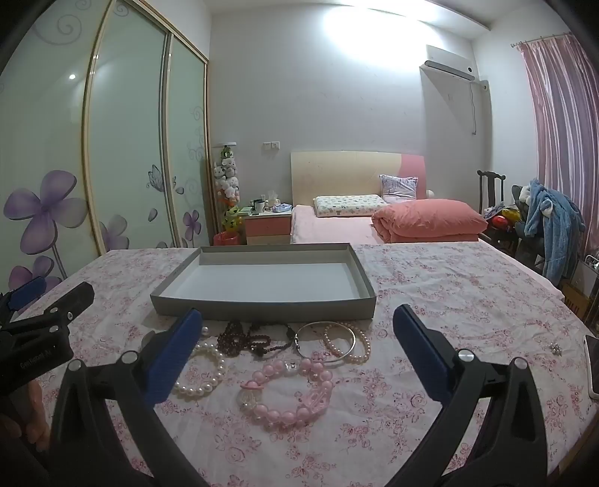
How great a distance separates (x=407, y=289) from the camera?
13.52 inches

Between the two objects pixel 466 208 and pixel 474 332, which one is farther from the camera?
pixel 466 208

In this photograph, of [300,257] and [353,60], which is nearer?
[300,257]

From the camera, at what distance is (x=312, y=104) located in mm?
2034

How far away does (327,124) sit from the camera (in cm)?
210.3

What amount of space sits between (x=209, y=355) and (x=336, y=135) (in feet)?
7.63

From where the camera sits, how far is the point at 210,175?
220.0 cm

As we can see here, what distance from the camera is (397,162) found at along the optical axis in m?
2.15

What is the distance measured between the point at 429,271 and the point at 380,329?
0.671 ft

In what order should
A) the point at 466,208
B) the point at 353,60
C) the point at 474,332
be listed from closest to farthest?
1. the point at 474,332
2. the point at 466,208
3. the point at 353,60

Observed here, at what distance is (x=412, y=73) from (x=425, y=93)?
0.936 ft

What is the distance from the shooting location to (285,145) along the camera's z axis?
2.18 m

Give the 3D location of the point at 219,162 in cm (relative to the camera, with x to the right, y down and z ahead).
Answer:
(-79.4, -82.5, 210.6)

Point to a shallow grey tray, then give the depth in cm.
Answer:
(261,307), 27.7 cm

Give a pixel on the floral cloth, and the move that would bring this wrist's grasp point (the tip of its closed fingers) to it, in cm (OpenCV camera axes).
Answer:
(430, 292), offset (21.2, 4.2, 19.5)

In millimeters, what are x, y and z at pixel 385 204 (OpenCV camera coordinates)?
(765, -356, 1923)

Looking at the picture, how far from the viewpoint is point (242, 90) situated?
1.97 m

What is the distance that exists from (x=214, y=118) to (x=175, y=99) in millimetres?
697

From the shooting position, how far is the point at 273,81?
6.394ft
